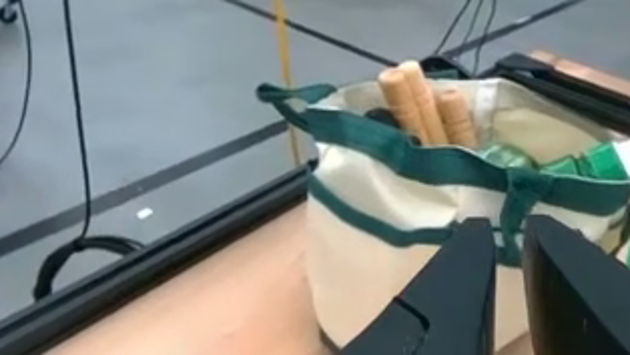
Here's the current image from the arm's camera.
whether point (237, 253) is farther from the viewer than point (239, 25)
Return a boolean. False
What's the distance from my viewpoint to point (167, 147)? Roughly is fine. 2.2 m
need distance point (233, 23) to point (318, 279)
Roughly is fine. 3.0 m
